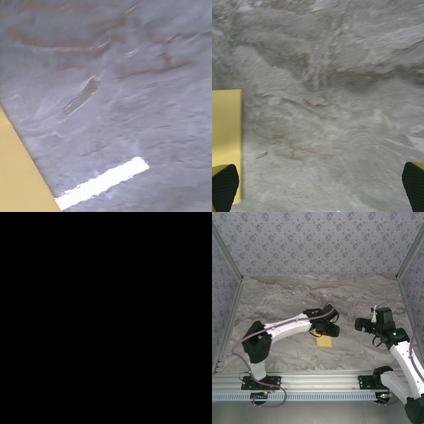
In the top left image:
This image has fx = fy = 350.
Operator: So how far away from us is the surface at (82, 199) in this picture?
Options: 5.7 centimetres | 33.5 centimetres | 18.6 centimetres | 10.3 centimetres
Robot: 18.6 centimetres
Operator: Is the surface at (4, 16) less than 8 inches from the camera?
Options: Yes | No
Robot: Yes
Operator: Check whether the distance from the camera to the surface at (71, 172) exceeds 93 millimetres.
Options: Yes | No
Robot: Yes
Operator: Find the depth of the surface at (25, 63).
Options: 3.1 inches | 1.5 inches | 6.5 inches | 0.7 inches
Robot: 6.5 inches
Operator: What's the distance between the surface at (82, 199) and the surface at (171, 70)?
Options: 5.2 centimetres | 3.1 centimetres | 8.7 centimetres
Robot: 8.7 centimetres
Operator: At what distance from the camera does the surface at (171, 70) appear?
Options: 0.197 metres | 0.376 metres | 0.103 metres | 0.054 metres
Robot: 0.197 metres
